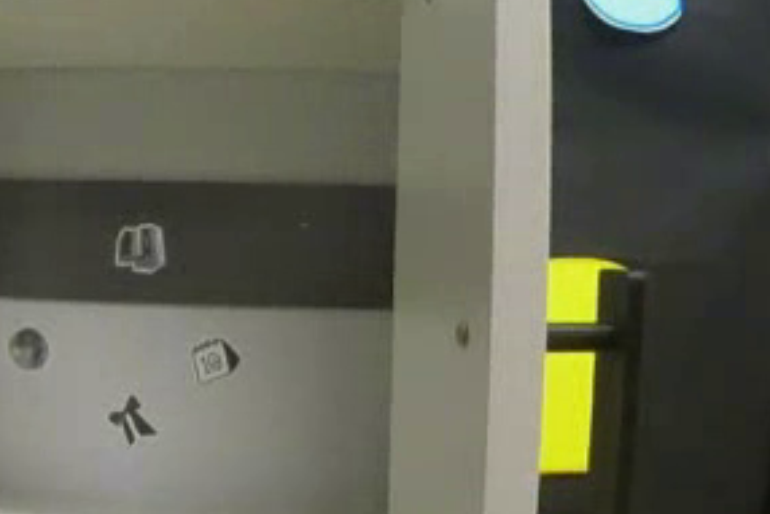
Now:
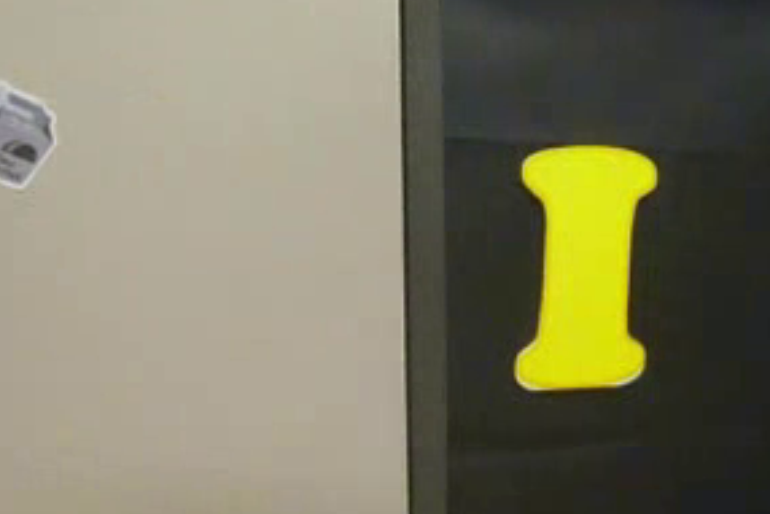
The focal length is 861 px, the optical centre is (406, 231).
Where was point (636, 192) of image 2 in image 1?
[619, 300]
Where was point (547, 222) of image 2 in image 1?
hidden
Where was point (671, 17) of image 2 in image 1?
[655, 135]
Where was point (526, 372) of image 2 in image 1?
hidden
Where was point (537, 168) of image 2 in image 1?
hidden
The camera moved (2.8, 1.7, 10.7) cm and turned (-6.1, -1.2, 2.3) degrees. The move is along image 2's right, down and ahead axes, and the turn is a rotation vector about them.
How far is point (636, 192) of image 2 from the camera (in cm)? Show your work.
Same point in image 1: (619, 300)
Lens distortion: too large to triangulate
Depth ≈ 100.6 cm
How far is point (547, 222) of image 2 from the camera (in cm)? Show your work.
Same point in image 1: hidden, so can't triangulate
Depth ≈ 99.4 cm
